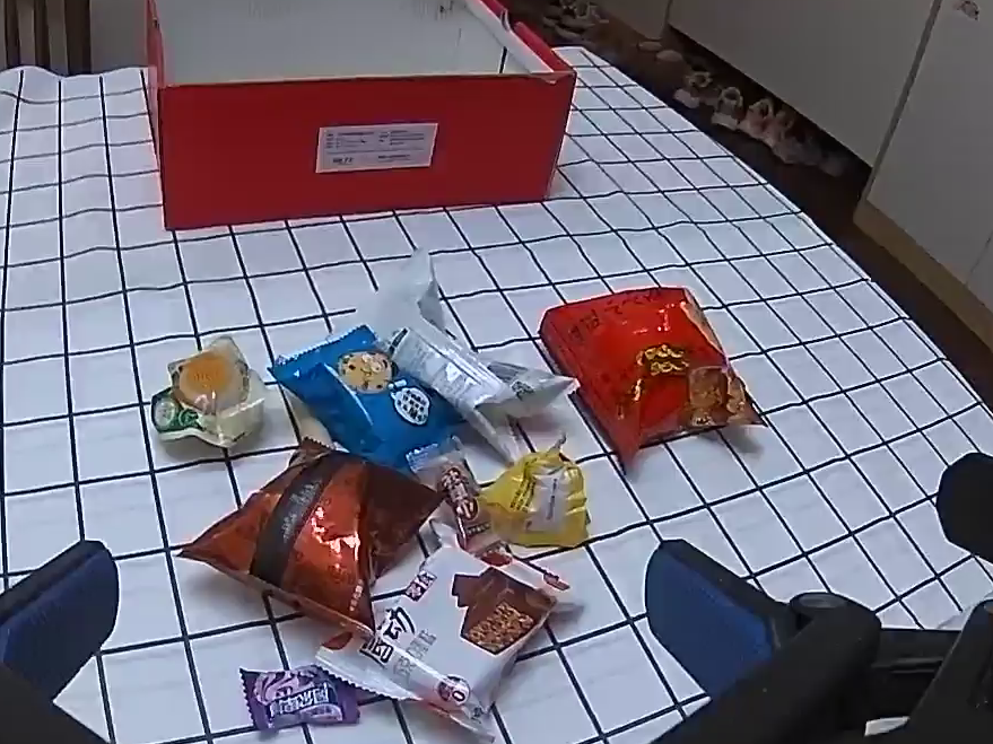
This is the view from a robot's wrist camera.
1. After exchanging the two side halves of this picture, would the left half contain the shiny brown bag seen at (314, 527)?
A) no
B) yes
A
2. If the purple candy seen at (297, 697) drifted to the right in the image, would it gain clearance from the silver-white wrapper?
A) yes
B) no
B
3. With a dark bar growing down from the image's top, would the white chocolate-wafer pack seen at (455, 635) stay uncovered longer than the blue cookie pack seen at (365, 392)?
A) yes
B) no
A
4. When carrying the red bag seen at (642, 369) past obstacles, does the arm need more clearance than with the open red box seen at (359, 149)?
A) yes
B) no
B
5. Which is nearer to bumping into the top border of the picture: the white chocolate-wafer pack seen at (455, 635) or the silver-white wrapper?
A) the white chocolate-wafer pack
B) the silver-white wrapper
B
